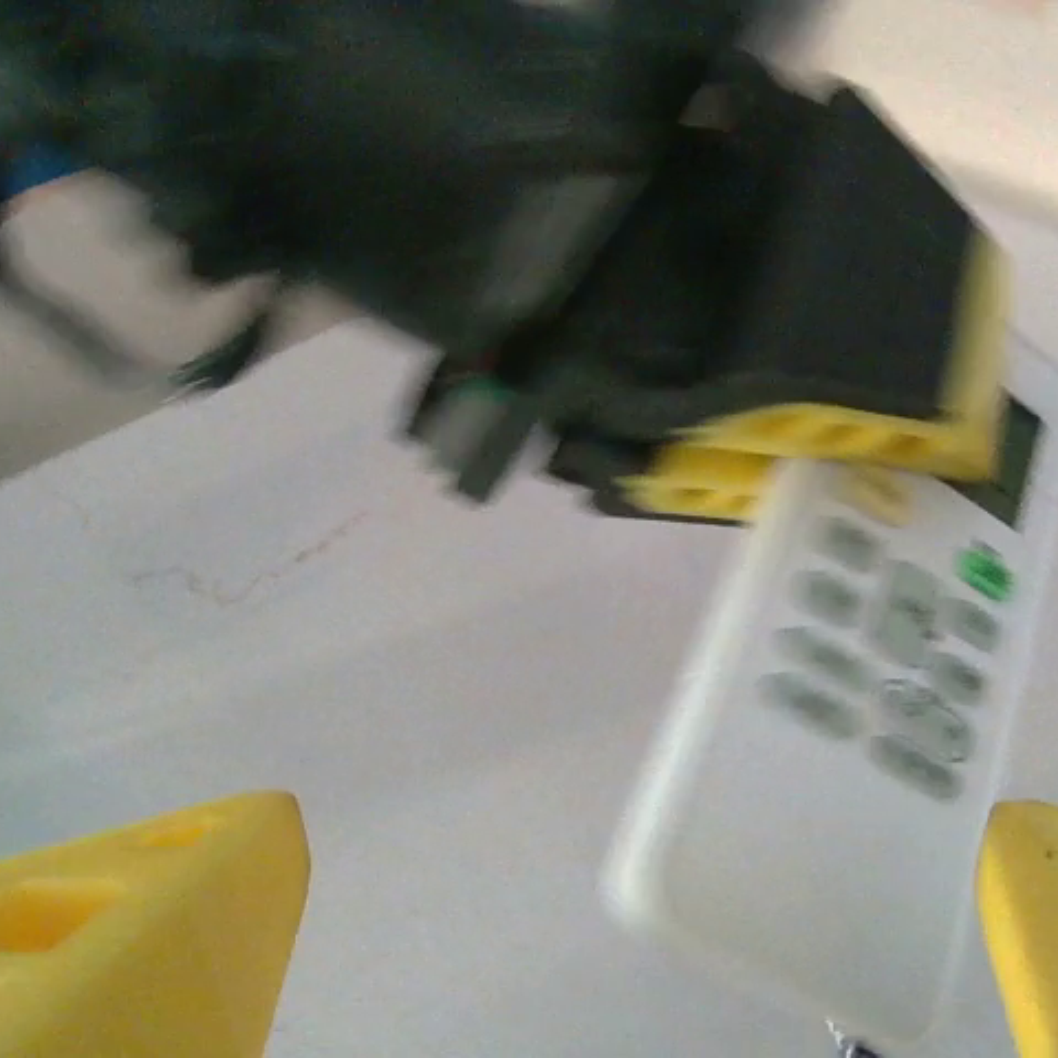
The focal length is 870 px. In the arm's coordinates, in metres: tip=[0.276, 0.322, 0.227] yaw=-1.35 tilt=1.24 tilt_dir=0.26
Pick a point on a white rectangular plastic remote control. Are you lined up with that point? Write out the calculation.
White rectangular plastic remote control: at (799, 838)
Going straight down, the gripper lands at: (665, 918)
Error right in the picture ≈ 0.018 m
Error up in the picture ≈ 0.012 m
Picture right, in the arm's axes = (cos(yaw), sin(yaw)) = (cos(-1.35), sin(-1.35)) = (0.219, -0.976)
Picture up, in the arm's axes = (-sin(yaw), cos(yaw)) = (0.976, 0.219)
Move = error right · picture right + error up · picture up = 0.018 · (0.219, -0.976) + 0.012 · (0.976, 0.219) = (0.016, -0.015) m
Target = tip + move = (0.276, 0.322) + (0.016, -0.015) = (0.292, 0.307) m
Distance to move = √(0.016² + (-0.015)²) = 0.022 m
Lined up (within 0.02 m)? 0.022 ≥ 0.02, so no
